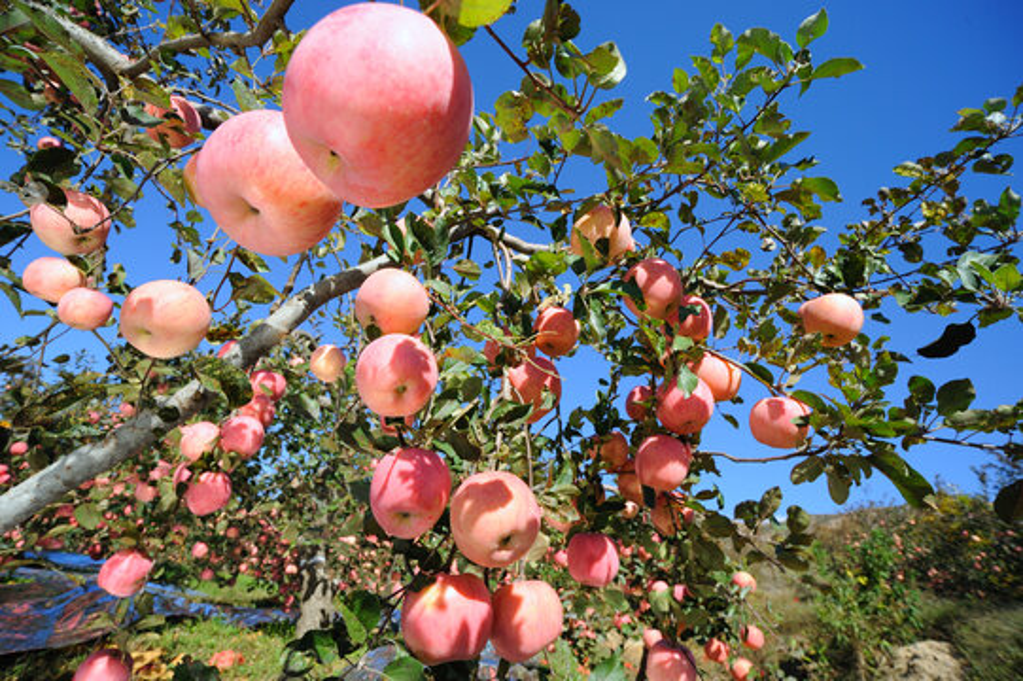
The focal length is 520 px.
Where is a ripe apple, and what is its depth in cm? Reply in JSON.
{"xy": [263, 186], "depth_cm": 27.8}
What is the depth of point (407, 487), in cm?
36.7
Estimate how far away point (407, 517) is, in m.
0.378
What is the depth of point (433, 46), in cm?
24.0
